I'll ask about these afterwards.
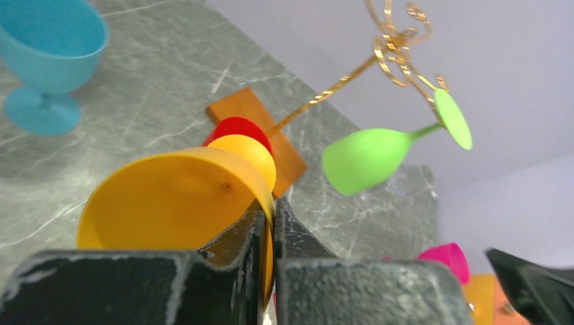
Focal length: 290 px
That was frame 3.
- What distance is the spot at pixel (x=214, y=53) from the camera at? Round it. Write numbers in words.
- Sixty-one centimetres.
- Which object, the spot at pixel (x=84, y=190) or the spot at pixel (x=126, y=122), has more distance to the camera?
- The spot at pixel (x=126, y=122).
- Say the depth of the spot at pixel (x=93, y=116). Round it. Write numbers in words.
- Forty-one centimetres.
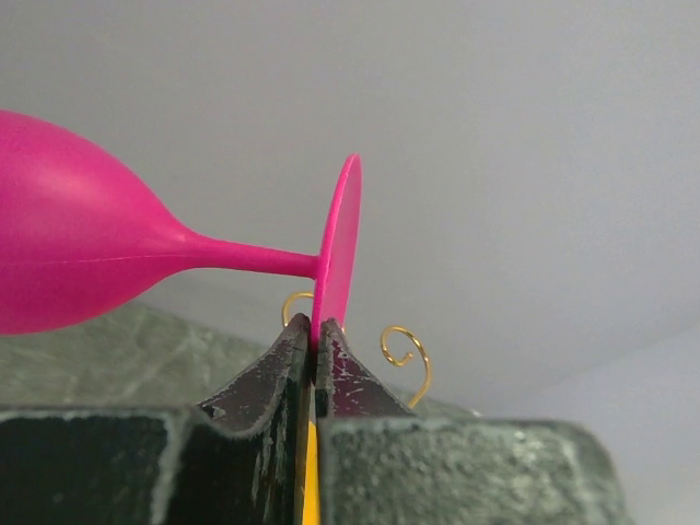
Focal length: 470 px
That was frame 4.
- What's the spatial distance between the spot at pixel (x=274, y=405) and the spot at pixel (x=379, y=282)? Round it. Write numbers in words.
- Fifty-nine centimetres.
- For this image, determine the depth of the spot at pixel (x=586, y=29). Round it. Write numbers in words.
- Forty-two centimetres.
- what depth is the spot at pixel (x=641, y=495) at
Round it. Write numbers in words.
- Eighty-three centimetres.
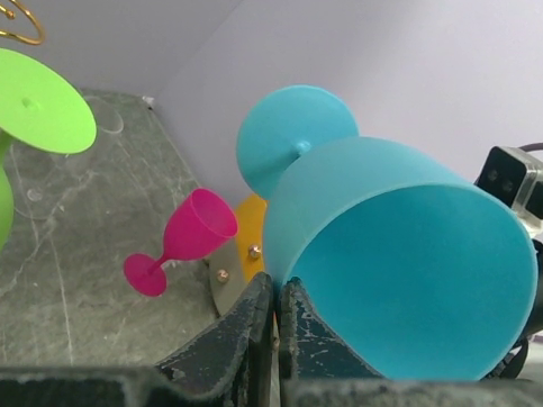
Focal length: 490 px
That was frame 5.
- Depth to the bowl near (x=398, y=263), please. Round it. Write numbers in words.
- Nineteen centimetres.
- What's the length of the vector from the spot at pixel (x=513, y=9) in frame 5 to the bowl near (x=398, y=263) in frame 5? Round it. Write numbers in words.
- Seventy-six centimetres.
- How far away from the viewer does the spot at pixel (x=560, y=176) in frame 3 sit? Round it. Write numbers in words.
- Eighty centimetres.
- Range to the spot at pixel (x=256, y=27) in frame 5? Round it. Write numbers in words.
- Ninety-eight centimetres.
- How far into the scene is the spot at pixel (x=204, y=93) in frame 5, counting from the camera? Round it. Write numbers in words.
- One hundred five centimetres.
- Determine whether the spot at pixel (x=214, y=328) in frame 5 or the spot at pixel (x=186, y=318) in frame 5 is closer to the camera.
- The spot at pixel (x=214, y=328) in frame 5.
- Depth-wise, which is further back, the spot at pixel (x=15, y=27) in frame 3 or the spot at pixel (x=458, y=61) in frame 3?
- The spot at pixel (x=458, y=61) in frame 3.
